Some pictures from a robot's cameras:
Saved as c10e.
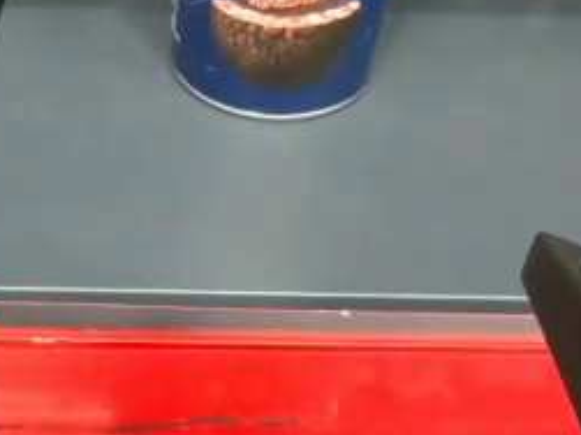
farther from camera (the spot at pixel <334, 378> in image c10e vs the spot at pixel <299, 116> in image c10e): spot at pixel <299, 116> in image c10e
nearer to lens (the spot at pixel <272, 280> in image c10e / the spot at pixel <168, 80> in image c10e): spot at pixel <272, 280> in image c10e
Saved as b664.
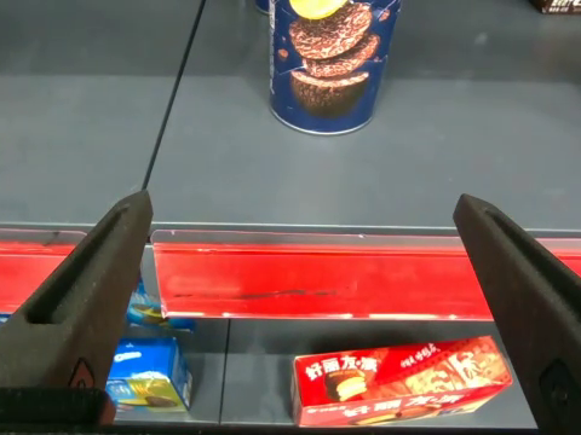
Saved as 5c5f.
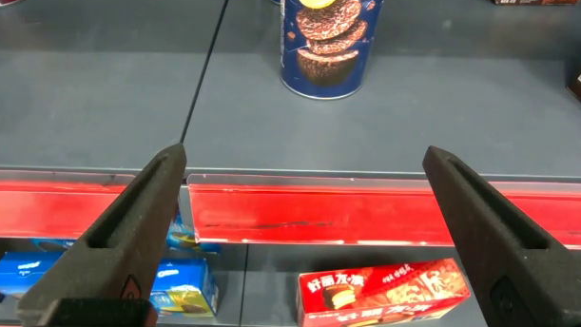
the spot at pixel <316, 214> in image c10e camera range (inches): 8.3
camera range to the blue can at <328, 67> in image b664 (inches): 7.9
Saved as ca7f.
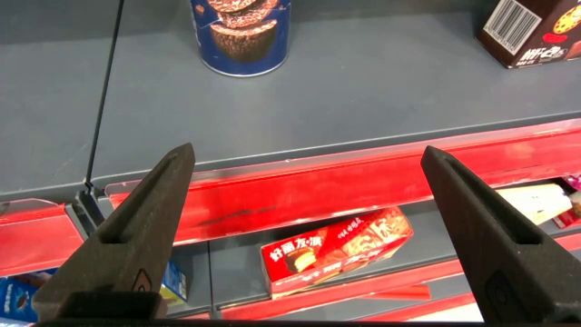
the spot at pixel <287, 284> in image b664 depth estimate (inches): 7.8
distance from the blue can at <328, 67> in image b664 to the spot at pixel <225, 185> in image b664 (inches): 3.2
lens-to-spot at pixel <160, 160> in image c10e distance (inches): 8.6
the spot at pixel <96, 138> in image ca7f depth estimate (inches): 6.9
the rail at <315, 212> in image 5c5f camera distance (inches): 7.7
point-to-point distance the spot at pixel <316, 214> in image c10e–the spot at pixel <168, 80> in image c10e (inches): 2.9
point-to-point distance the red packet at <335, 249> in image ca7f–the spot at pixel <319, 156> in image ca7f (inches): 11.7
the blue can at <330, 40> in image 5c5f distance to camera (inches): 7.8
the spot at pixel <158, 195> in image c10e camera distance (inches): 8.3
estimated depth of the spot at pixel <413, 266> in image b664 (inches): 7.5
